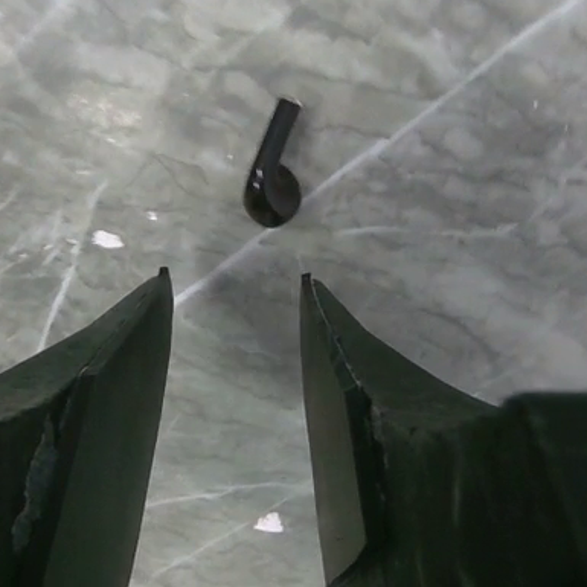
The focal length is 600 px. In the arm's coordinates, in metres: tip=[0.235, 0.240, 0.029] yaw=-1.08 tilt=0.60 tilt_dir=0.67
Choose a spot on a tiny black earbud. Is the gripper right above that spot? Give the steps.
Tiny black earbud: pixel (272, 191)
Where the gripper would land: (244, 267)
Error right in the image ≈ 0.008 m
Error up in the image ≈ 0.023 m
Image right, in the arm's axes = (cos(yaw), sin(yaw)) = (cos(-1.08), sin(-1.08)) = (0.471, -0.882)
Image up, in the arm's axes = (-sin(yaw), cos(yaw)) = (0.882, 0.471)
Move = error right × image right + error up × image up = 0.008 × (0.471, -0.882) + 0.023 × (0.882, 0.471) = (0.024, 0.004) m
Target = tip + move = (0.235, 0.240) + (0.024, 0.004) = (0.259, 0.244) m
Distance to move = √(0.024² + 0.004²) = 0.024 m
Lined up (within 0.02 m)? 0.024 ≥ 0.02, so no
